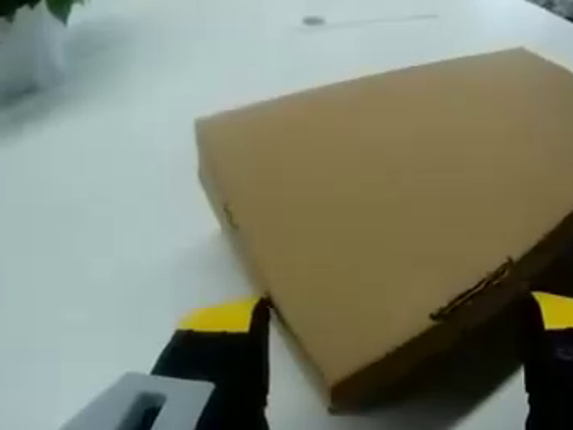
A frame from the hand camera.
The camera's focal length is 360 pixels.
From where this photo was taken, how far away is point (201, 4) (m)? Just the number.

0.612

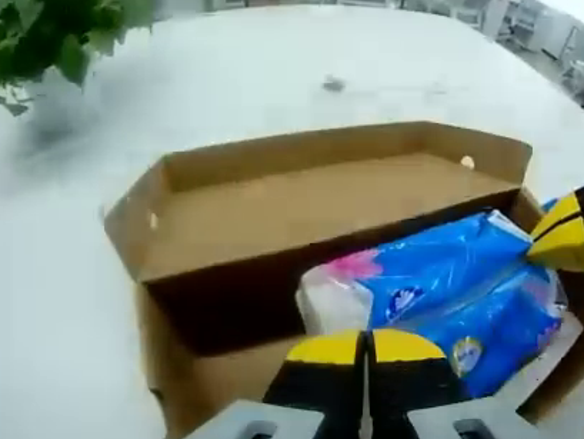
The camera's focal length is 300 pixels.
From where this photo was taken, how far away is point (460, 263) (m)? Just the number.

0.133

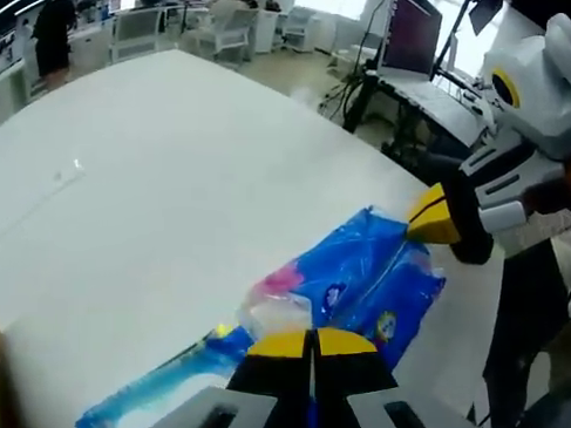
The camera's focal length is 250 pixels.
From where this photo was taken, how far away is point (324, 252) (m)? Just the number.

0.139

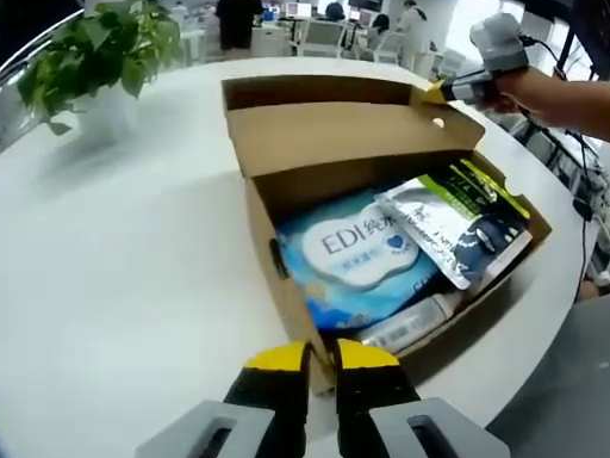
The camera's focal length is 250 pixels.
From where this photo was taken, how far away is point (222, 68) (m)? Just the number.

0.722

